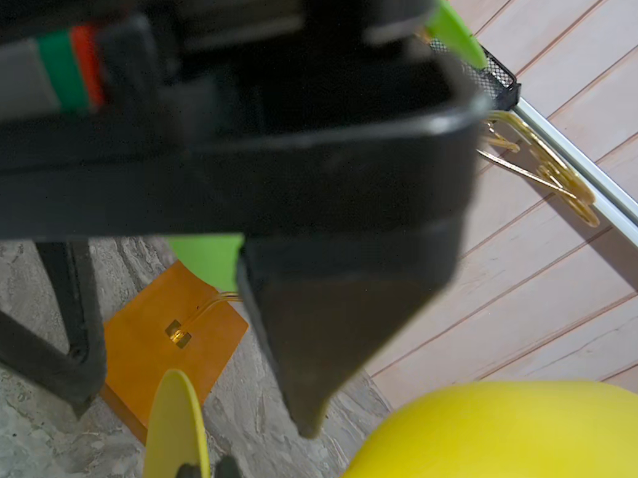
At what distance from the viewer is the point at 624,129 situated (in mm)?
643

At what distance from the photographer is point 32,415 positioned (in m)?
0.273

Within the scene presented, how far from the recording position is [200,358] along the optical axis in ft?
1.388

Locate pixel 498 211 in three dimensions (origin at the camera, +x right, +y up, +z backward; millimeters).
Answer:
(240, 36, -690)

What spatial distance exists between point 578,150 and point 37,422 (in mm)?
661

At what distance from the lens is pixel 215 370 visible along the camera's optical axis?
0.431 metres

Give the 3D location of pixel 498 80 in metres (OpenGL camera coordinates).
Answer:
(0.181, 0.159, -0.523)

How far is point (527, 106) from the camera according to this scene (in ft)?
2.065

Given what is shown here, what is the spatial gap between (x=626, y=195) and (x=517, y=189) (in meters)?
0.111

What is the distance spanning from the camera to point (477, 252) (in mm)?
700

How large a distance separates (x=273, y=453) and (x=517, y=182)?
0.484 m

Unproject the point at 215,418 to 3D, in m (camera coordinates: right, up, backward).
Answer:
(-0.109, -0.177, -0.416)

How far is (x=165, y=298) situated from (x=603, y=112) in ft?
1.935

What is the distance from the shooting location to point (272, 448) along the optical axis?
1.493ft

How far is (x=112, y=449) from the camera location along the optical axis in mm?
310

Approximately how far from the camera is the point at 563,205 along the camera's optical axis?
0.666 metres
